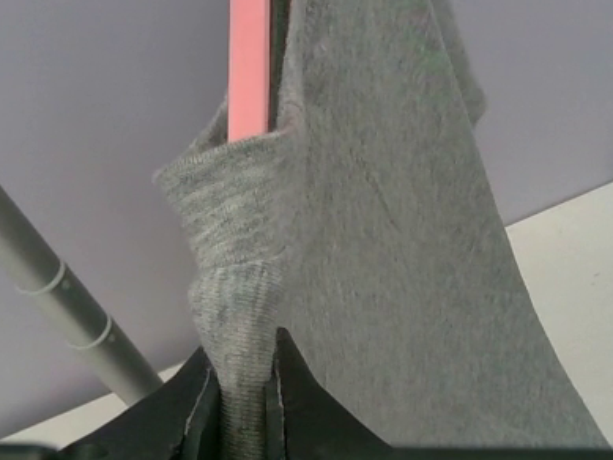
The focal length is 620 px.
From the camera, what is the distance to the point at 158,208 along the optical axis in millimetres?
453

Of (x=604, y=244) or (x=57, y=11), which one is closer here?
(x=57, y=11)

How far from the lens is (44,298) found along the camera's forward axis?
0.243 meters

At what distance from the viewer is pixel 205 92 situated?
40.2cm

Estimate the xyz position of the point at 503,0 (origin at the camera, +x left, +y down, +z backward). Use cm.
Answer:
(-13.2, -15.4, -43.2)

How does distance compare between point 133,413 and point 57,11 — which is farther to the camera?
point 57,11

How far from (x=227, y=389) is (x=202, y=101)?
0.329 metres

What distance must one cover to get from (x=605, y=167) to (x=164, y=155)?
0.408 metres

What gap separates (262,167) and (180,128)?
321 millimetres

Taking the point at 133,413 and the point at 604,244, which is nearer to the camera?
the point at 133,413

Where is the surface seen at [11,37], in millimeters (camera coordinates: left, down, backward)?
(161, -105, -336)

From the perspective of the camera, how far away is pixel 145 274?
1.614 ft

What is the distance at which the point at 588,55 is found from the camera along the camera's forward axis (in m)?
0.492

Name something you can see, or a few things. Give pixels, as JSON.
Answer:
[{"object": "t-shirt", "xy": [390, 202]}]

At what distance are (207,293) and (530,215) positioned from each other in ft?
1.767

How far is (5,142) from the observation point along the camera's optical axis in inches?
14.74

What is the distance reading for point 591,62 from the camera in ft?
1.628

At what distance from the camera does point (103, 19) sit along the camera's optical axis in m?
0.348
